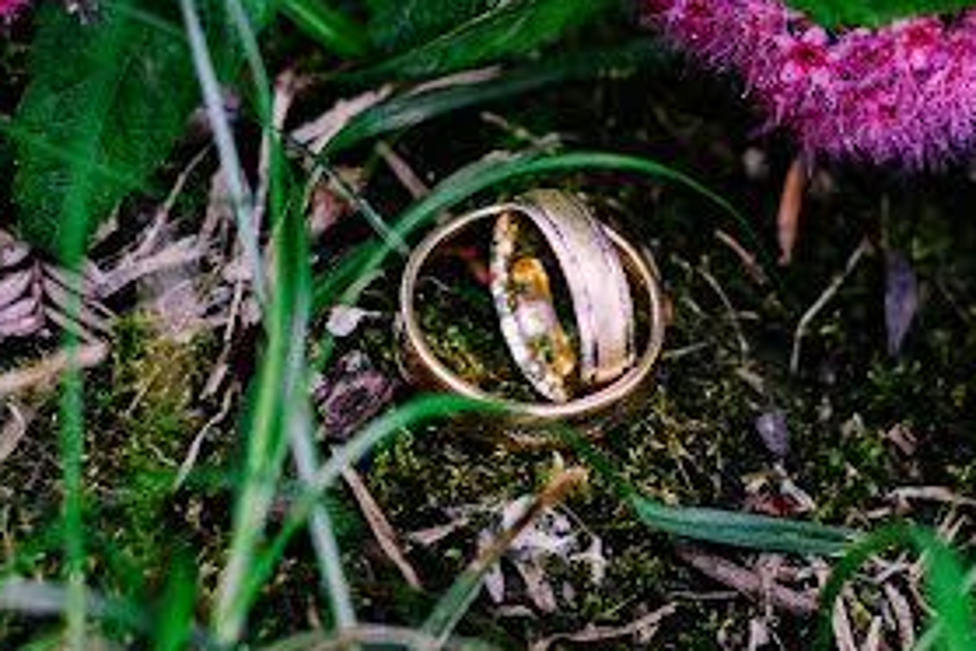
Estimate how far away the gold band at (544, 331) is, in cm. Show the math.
Endpoints: (394, 317), (667, 319)
Physical size ~ 2.2 cm
Apparent size = sqrt((667 - 394)**2 + (319 - 317)**2) = 273 px
Focal length ~ 3700 px
Distance from the camera = focal length * physical size / apparent size = 3700 * 2.2 / 273 = 29.8 cm
